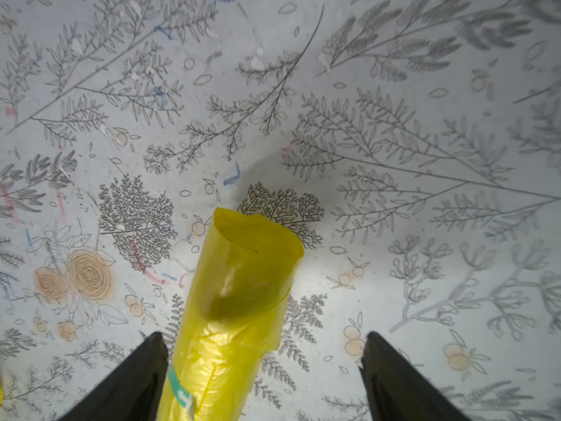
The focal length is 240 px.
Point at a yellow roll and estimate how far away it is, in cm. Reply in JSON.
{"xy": [241, 291], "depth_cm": 10.1}
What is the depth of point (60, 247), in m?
0.176
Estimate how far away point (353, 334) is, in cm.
14.7
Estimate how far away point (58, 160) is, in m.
0.162
